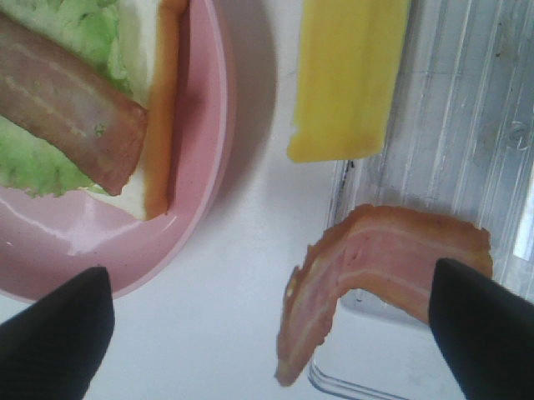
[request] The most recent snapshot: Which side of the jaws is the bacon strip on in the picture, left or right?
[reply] right
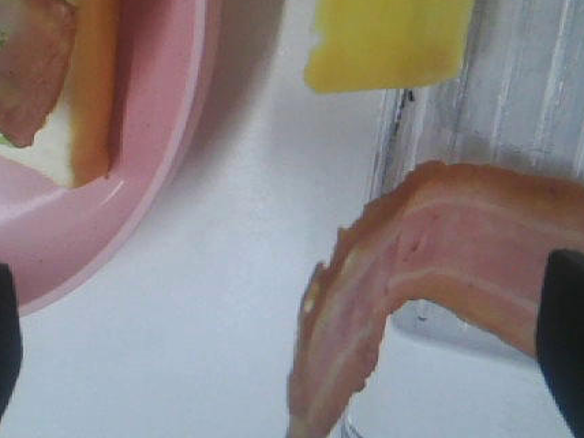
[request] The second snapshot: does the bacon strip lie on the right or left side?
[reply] right
